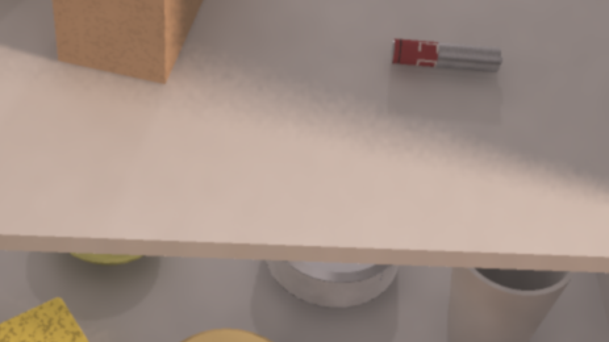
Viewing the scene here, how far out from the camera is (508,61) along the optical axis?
502mm

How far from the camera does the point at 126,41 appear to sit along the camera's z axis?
46.2 cm

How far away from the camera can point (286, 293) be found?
724 mm

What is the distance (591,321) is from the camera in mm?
731

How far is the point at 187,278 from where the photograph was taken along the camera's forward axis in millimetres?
725

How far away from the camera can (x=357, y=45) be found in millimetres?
501

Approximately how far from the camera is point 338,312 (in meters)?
0.72

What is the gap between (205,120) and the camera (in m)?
0.47

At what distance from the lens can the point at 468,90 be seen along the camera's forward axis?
1.601 ft
